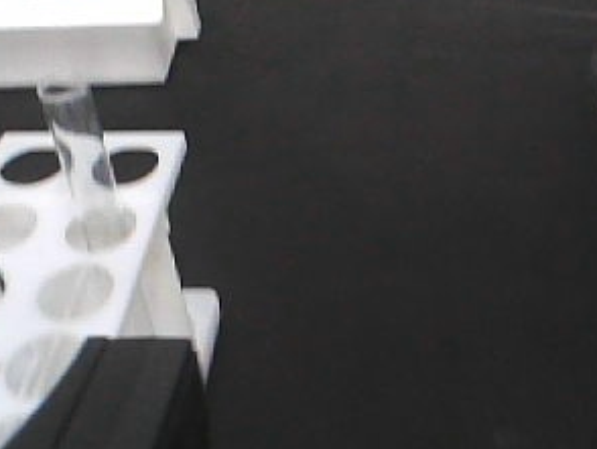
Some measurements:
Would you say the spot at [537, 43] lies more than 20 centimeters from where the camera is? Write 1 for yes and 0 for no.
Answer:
1
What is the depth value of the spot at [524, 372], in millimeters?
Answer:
404 millimeters
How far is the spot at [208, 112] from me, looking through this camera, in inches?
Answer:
21.8 inches
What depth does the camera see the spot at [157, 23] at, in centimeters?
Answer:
52.3 centimeters
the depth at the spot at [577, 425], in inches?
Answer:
15.1 inches
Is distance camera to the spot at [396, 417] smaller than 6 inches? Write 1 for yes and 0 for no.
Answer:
0
